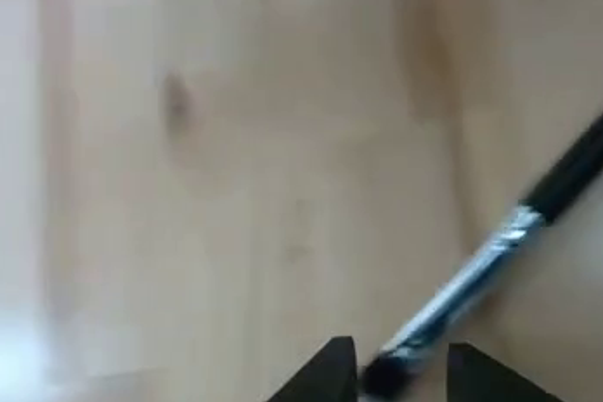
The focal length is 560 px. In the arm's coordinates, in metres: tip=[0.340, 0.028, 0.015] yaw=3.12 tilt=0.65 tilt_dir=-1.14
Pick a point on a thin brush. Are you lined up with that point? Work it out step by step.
Thin brush: pixel (389, 375)
Going straight down, the gripper lands at: (418, 366)
Error right in the picture ~ -0.006 m
Error up in the picture ~ -0.001 m
Picture right, in the arm's axes = (cos(yaw), sin(yaw)) = (cos(3.12), sin(3.12)) = (-1.000, 0.022)
Picture up, in the arm's axes = (-sin(yaw), cos(yaw)) = (-0.022, -1.000)
Move = error right * picture right + error up * picture up = -0.006 * (-1.000, 0.022) + (-0.001) * (-0.022, -1.000) = (0.006, 0.001) m
Target = tip + move = (0.340, 0.028) + (0.006, 0.001) = (0.346, 0.029) m
Length of the move = sqrt(0.006**2 + 0.001**2) = 0.006 m
Lined up (within 0.02 m)? 0.006 < 0.02, so yes
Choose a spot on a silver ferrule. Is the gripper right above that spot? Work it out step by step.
Silver ferrule: pixel (411, 345)
Going straight down, the gripper lands at: (418, 366)
Error right in the picture ~ -0.001 m
Error up in the picture ~ 0.004 m
Picture right, in the arm's axes = (cos(yaw), sin(yaw)) = (cos(3.12), sin(3.12)) = (-1.000, 0.022)
Picture up, in the arm's axes = (-sin(yaw), cos(yaw)) = (-0.022, -1.000)
Move = error right * picture right + error up * picture up = -0.001 * (-1.000, 0.022) + 0.004 * (-0.022, -1.000) = (0.001, -0.004) m
Target = tip + move = (0.340, 0.028) + (0.001, -0.004) = (0.341, 0.024) m
Length of the move = sqrt(0.001**2 + (-0.004)**2) = 0.004 m
Lined up (within 0.02 m)? 0.004 < 0.02, so yes
